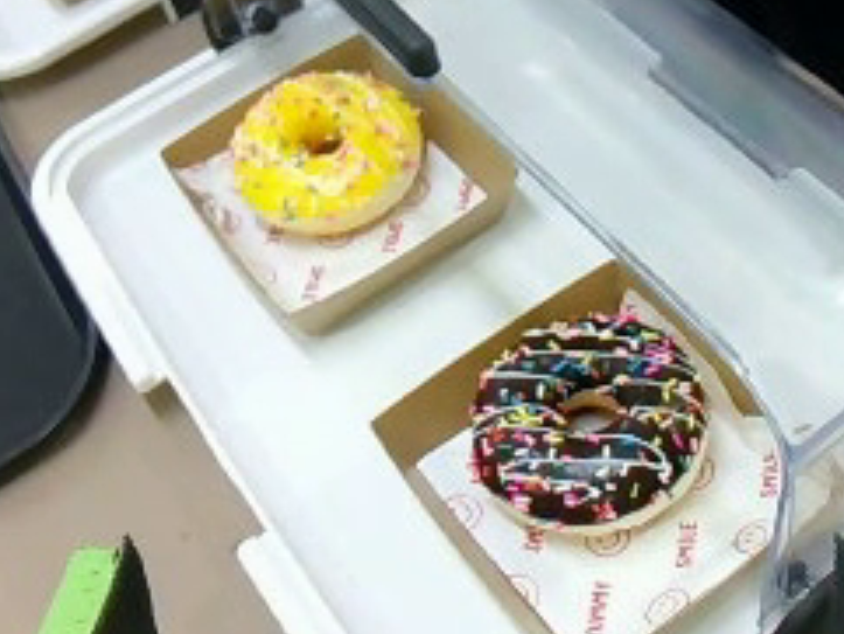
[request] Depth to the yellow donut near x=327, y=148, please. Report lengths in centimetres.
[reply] approx. 62.8 centimetres
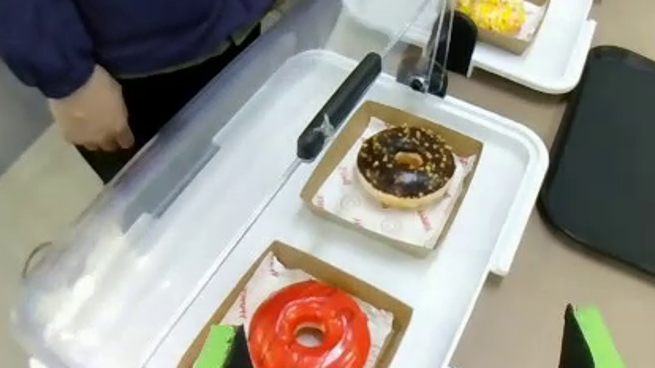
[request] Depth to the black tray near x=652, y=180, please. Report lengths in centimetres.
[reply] approx. 58.2 centimetres
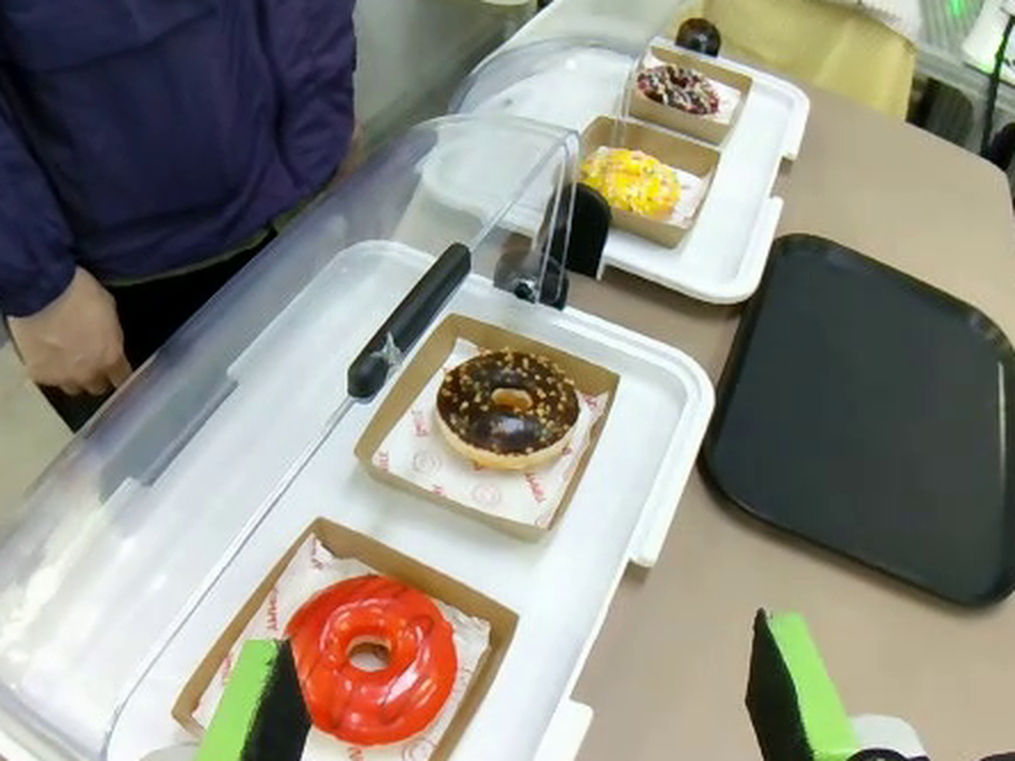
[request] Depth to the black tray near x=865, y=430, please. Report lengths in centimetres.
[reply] approx. 58.6 centimetres
